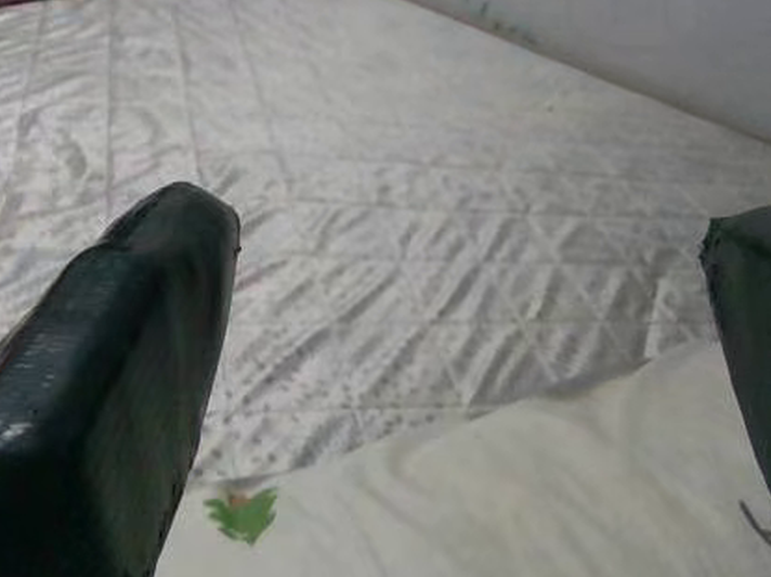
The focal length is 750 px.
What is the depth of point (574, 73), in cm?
136.8
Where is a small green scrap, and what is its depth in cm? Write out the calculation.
Position in the image: (244, 516)
Endpoints: (216, 521), (275, 515)
Apparent size = √((275 - 216)² + (521 - 515)²) = 59 px
Physical size ≈ 3.2 cm
Depth = focal length × physical size / apparent size = 750 × 3.2 / 59 = 40.7 cm
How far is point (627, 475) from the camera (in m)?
0.412
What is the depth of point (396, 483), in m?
0.411
